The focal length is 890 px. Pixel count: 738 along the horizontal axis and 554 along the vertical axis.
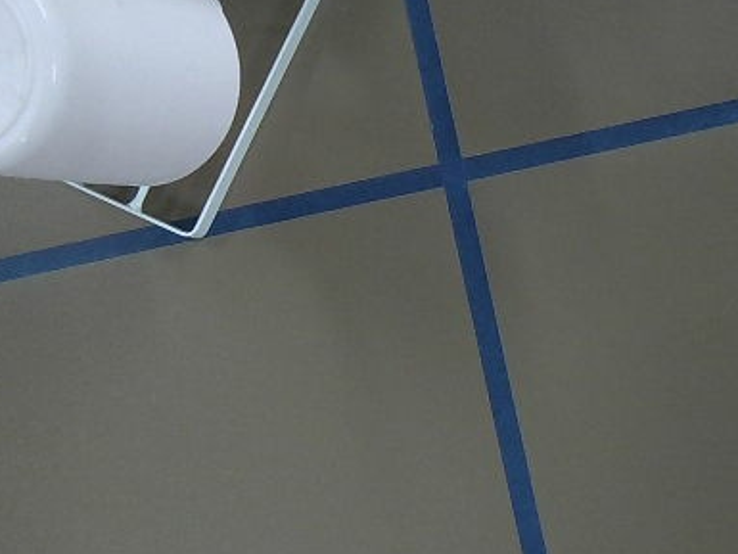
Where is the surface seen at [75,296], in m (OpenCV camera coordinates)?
(-0.125, 0.008, 0.394)

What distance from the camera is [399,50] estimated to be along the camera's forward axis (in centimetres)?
37.9

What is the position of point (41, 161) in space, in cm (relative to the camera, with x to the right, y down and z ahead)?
(-8.6, -3.0, 24.3)

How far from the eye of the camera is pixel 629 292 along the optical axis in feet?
1.204

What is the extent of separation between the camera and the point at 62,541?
394 millimetres

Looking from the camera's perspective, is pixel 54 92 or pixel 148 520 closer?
pixel 54 92

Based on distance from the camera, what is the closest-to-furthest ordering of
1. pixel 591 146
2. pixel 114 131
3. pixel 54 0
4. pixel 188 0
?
pixel 54 0 < pixel 114 131 < pixel 188 0 < pixel 591 146

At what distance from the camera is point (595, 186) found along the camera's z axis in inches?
14.52

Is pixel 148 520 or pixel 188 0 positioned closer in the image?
pixel 188 0

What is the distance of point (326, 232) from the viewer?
0.382 m

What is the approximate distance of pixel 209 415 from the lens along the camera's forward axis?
1.270 feet

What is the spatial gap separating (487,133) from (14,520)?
10.25 inches

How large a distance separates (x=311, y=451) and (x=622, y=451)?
0.428 feet

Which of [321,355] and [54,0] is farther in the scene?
[321,355]

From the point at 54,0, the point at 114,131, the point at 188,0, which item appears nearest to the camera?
the point at 54,0

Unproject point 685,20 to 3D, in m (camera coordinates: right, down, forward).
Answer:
(0.133, -0.109, 0.365)

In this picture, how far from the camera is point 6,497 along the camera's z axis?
0.397m

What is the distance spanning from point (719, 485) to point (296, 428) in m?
0.179

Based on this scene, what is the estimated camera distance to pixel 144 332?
0.390 m

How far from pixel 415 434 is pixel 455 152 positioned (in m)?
0.120

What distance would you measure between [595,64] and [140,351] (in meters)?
0.228

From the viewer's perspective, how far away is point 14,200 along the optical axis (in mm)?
397

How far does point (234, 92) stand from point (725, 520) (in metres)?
0.260
